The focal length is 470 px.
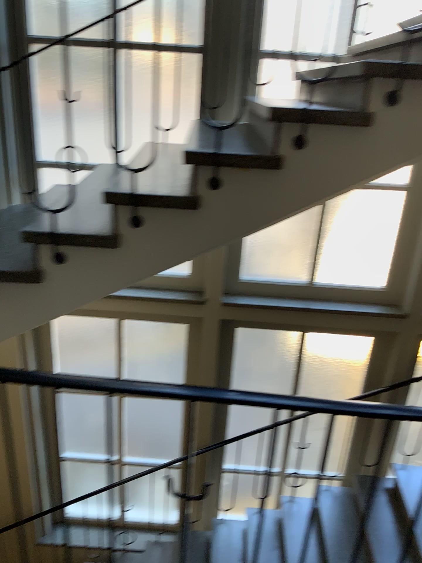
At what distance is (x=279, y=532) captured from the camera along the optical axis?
158 inches

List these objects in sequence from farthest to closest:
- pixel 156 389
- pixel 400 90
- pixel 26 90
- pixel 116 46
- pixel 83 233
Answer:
pixel 26 90 → pixel 116 46 → pixel 83 233 → pixel 400 90 → pixel 156 389

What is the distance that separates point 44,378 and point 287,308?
9.19 feet

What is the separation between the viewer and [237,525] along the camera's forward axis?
13.9ft

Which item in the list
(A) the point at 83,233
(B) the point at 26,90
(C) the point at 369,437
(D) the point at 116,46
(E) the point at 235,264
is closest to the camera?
(A) the point at 83,233

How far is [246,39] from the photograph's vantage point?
3.19m

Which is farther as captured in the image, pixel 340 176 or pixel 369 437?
pixel 369 437

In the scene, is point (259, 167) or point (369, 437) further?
point (369, 437)

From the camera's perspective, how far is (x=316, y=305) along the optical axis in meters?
3.93

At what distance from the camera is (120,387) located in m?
1.19

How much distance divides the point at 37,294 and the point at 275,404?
45.1 inches

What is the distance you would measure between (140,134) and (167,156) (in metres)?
1.52

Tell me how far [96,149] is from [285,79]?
1.40 m

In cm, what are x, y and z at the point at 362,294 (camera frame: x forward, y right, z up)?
(395, 129, -16)

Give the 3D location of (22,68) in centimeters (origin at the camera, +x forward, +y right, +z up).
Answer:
(327, -131, 145)

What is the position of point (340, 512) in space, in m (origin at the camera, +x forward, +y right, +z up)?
(3.98, 1.11, -2.02)

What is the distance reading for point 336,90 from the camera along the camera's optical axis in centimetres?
186

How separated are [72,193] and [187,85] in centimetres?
170

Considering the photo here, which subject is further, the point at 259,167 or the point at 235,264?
the point at 235,264

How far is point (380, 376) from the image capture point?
14.2 feet

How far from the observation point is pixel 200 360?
4.24 metres

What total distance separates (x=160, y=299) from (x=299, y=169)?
2.47 m

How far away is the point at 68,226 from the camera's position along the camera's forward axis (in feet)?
6.10
